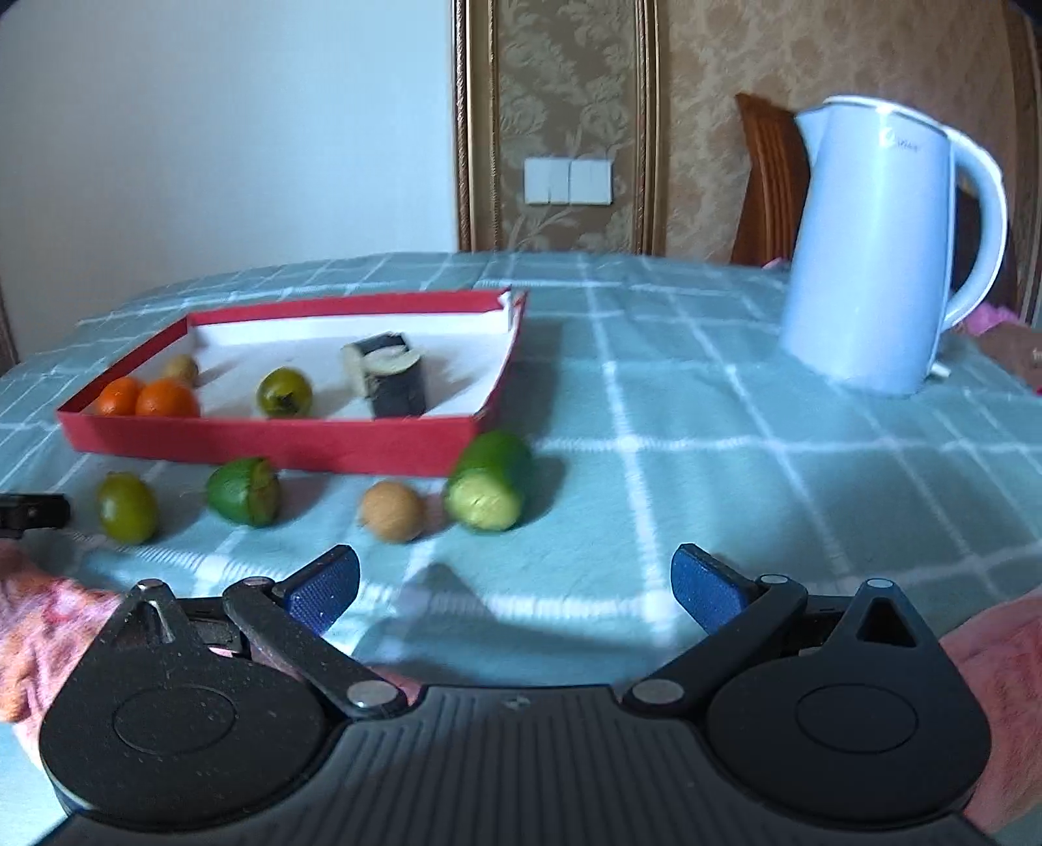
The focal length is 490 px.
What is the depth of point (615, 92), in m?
0.758
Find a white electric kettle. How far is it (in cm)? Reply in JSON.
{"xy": [870, 310], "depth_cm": 28.5}
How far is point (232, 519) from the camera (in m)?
0.186
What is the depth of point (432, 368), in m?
0.323
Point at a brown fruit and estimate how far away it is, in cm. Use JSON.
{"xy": [392, 509], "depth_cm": 18.0}
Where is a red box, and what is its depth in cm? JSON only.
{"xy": [464, 333], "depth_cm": 37.0}
